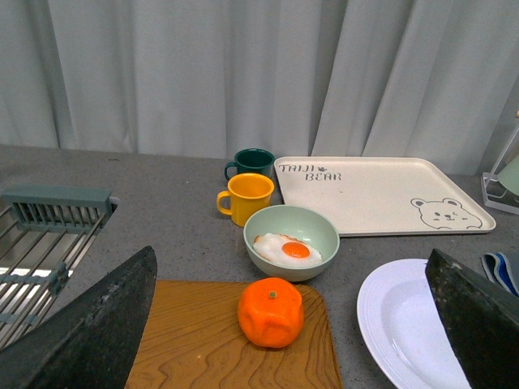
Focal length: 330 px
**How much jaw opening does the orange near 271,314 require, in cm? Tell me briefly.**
Roughly 7.1 centimeters.

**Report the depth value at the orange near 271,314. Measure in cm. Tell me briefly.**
About 33.2 centimeters.

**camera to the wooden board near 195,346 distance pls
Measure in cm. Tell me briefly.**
About 35.6 centimeters.

